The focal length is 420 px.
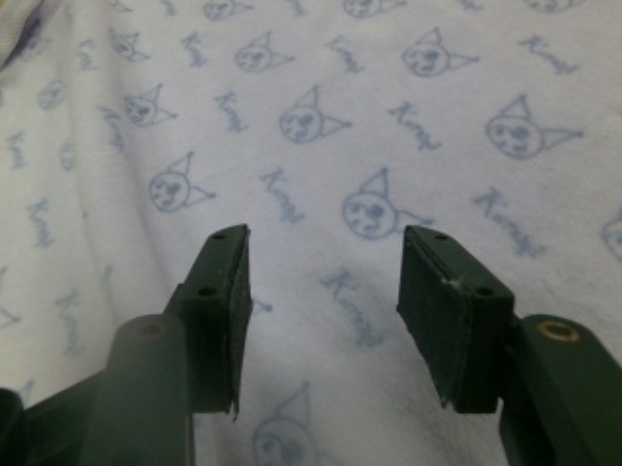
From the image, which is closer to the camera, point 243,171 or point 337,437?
point 337,437

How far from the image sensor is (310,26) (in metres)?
0.211

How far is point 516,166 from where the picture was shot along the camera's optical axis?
0.154 metres

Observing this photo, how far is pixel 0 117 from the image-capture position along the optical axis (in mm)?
226

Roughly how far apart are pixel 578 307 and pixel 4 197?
0.238 metres

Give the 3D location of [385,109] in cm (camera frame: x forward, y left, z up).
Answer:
(17.7, -3.1, 5.1)

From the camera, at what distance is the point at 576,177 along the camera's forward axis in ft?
0.483

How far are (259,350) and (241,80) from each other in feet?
0.425

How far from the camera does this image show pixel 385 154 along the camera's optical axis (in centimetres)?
16.6

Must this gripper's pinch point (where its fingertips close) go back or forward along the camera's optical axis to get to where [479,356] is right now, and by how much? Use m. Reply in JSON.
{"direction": "back", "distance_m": 0.039}

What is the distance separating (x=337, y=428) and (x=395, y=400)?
0.061 feet

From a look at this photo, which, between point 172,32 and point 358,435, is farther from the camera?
point 172,32

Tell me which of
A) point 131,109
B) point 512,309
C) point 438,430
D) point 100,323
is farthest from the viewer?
point 131,109

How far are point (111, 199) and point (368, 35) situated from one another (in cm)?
13.8

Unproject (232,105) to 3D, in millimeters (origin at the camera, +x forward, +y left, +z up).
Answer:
(194, 37, 59)

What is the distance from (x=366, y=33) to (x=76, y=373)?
18.6 cm

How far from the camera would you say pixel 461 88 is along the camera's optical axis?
0.175m

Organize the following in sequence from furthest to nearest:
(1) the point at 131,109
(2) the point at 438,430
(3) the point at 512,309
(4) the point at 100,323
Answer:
(1) the point at 131,109 → (4) the point at 100,323 → (2) the point at 438,430 → (3) the point at 512,309

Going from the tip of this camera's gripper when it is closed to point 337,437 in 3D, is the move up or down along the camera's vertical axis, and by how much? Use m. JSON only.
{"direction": "down", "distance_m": 0.052}

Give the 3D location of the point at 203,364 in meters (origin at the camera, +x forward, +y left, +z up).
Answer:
(0.071, 0.018, -0.022)

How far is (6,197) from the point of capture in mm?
194

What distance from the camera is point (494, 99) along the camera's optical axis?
170mm

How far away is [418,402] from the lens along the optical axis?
0.122 m

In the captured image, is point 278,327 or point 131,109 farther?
point 131,109

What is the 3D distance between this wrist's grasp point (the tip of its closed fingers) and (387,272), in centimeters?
3.8

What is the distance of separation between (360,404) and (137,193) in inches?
4.84

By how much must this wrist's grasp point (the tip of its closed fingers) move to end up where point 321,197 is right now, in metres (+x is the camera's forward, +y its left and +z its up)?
(0.049, -0.001, 0.020)
